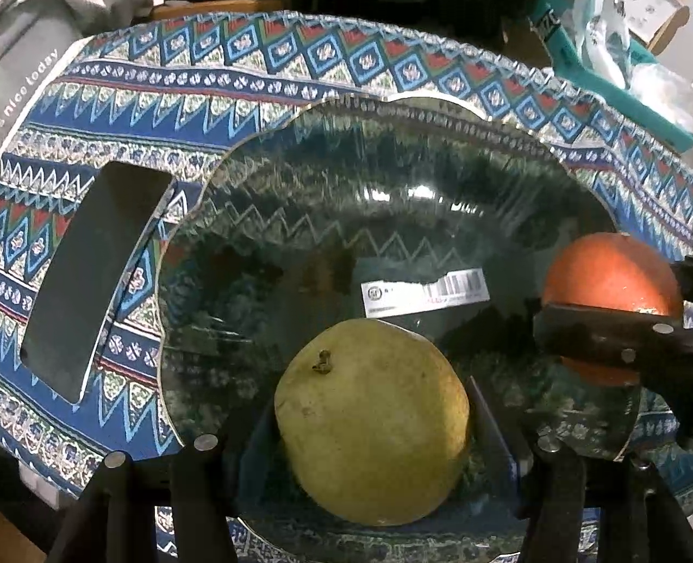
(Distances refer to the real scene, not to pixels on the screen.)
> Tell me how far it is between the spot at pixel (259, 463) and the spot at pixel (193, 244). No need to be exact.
Approximately 15cm.
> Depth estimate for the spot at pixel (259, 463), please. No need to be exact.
8cm from the camera.
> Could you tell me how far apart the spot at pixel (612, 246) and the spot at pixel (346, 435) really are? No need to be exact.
Approximately 11cm.
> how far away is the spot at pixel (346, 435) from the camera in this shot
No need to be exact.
About 8cm.
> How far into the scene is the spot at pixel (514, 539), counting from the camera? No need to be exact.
Looks like 13cm.
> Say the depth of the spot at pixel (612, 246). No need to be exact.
That's 9cm.
